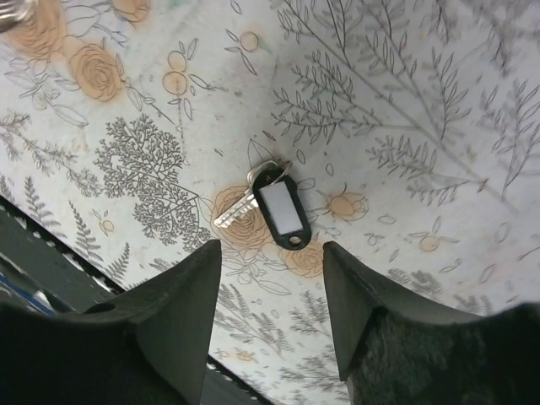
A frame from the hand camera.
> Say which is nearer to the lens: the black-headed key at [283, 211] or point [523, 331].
point [523, 331]
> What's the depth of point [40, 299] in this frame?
246 millimetres
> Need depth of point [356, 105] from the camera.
148 millimetres
